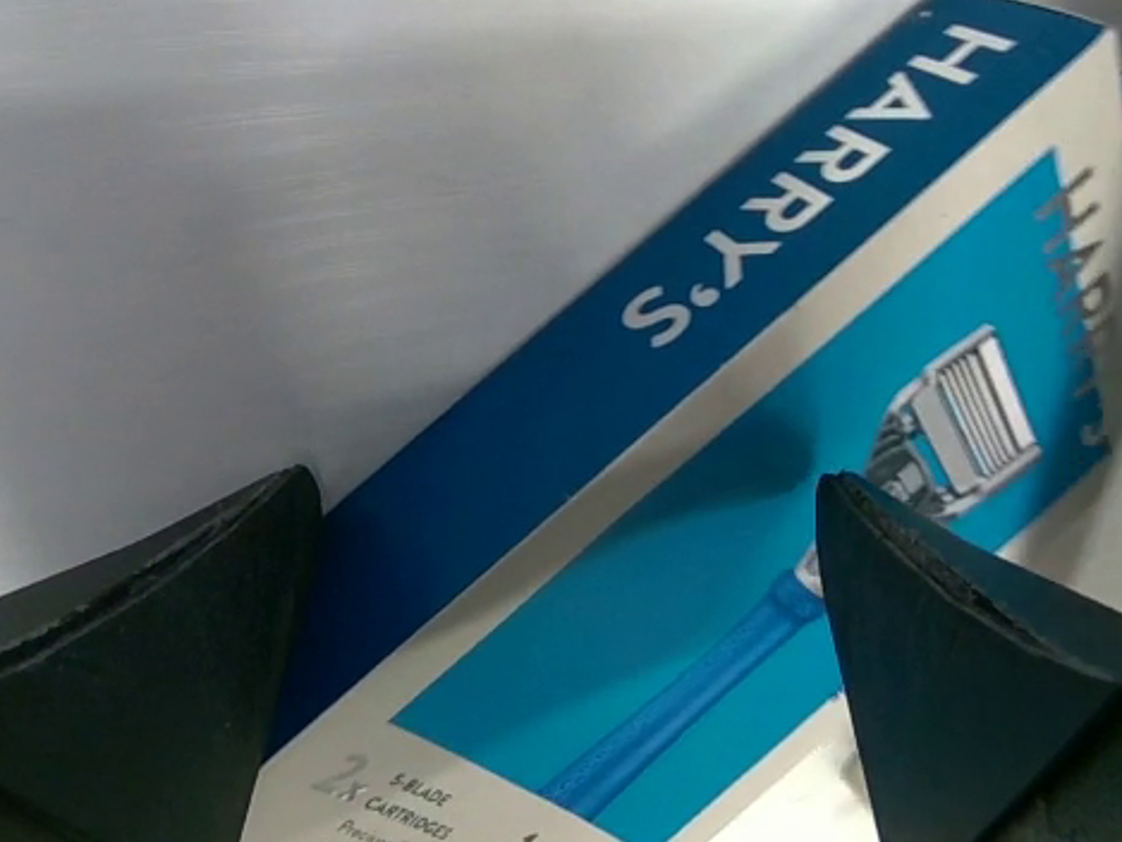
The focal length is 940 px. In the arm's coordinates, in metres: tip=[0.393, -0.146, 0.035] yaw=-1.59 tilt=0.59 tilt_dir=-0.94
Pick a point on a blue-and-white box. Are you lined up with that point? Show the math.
Blue-and-white box: at (565, 656)
Going straight down, the gripper lands at: (568, 487)
Gap right in the picture ≈ -0.006 m
Gap up in the picture ≈ -0.024 m
Picture right, in the arm's axes = (cos(yaw), sin(yaw)) = (cos(-1.59), sin(-1.59)) = (-0.019, -1.000)
Picture up, in the arm's axes = (-sin(yaw), cos(yaw)) = (1.000, -0.019)
Move = gap right * picture right + gap up * picture up = -0.006 * (-0.019, -1.000) + (-0.024) * (1.000, -0.019) = (-0.024, 0.006) m
Target = tip + move = (0.393, -0.146) + (-0.024, 0.006) = (0.369, -0.140) m
Length of the move = sqrt((-0.024)^2 + 0.006^2) = 0.025 m
Lined up (within 0.02 m)? 0.025 >= 0.02, so no
